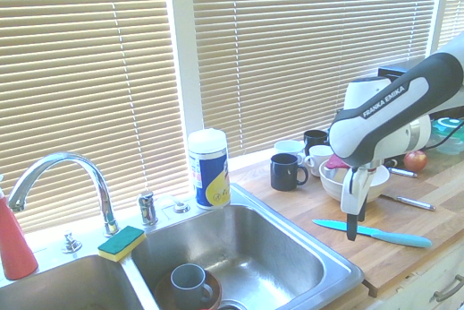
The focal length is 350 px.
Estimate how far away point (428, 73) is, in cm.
44.9
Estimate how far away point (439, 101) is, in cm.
45.2
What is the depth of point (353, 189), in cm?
68.8
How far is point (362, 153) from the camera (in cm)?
57.4
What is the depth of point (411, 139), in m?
0.597
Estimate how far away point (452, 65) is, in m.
0.431
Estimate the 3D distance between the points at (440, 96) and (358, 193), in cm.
28.4
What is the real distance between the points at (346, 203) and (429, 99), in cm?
30.0
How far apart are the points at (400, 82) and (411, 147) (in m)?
0.169
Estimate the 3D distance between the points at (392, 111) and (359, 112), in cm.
6.1
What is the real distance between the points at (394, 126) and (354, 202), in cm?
22.9
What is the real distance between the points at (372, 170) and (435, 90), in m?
0.314
